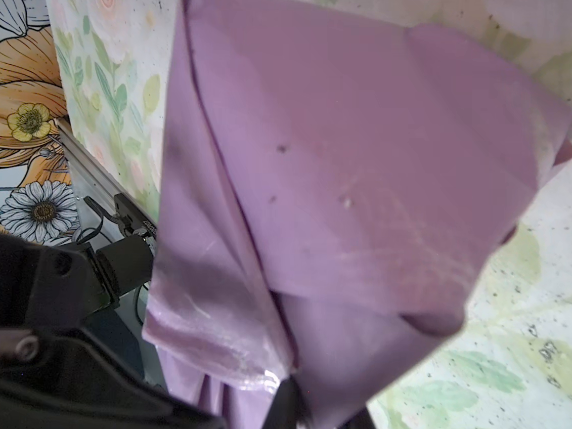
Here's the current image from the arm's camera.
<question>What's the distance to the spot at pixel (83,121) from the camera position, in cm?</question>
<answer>52.9</answer>
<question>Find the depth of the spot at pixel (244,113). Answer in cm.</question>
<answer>6.9</answer>
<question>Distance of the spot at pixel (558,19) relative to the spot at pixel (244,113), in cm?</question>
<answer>13.4</answer>
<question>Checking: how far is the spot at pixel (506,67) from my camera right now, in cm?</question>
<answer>13.3</answer>
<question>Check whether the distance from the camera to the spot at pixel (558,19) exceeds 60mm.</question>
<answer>yes</answer>
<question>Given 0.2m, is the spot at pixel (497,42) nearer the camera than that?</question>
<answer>yes</answer>
